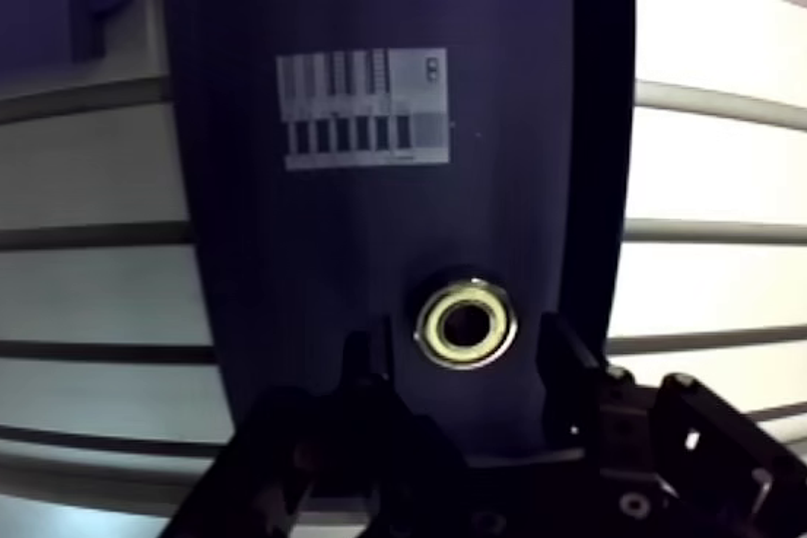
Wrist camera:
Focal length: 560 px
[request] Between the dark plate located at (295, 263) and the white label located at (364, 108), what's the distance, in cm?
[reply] About 5.5 cm
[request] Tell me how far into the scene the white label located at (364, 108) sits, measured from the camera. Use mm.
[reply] About 162 mm
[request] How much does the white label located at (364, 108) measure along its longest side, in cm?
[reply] About 5.0 cm
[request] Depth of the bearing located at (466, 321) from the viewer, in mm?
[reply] About 186 mm
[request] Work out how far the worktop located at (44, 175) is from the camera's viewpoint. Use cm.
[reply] About 17.4 cm
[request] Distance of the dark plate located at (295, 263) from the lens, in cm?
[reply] About 18.3 cm
